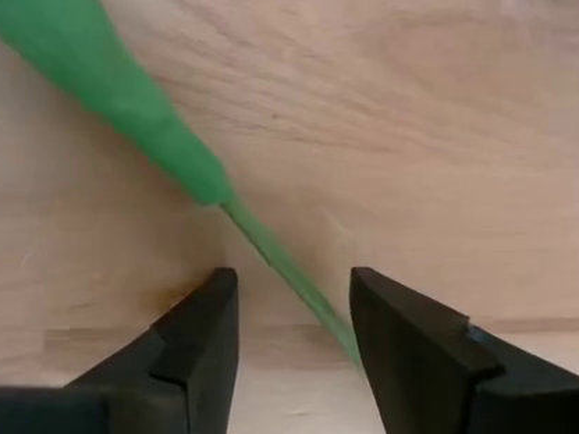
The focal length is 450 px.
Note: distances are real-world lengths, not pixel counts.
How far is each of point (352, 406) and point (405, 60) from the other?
0.314 feet

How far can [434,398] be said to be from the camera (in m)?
0.067

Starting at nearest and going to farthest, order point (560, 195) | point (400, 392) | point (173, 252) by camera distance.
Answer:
1. point (400, 392)
2. point (173, 252)
3. point (560, 195)

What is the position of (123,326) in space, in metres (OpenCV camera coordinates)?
(-0.039, 0.025, 0.102)

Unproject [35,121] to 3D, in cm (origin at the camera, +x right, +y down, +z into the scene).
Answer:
(-5.1, -1.9, 8.5)

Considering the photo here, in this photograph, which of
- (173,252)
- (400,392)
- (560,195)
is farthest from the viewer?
(560,195)

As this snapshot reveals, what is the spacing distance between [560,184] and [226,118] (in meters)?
0.102

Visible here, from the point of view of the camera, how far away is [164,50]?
0.297 feet

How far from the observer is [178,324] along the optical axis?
0.072 m

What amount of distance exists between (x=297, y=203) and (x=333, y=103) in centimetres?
2.5

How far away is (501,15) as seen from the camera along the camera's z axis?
0.385 ft

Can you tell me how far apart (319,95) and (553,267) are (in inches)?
3.79

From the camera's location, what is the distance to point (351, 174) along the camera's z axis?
0.113 metres

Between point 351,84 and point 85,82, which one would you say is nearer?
point 85,82

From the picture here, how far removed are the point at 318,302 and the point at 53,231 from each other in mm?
67

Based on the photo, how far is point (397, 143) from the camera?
0.380ft

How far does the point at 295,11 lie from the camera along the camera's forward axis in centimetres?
9.8

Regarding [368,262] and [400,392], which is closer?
[400,392]

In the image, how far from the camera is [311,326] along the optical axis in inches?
4.75

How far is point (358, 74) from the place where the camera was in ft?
0.352

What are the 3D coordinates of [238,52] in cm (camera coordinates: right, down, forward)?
(-1.1, -3.6, 9.6)

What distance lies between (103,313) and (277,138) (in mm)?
57

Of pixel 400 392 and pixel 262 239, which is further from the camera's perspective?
pixel 262 239
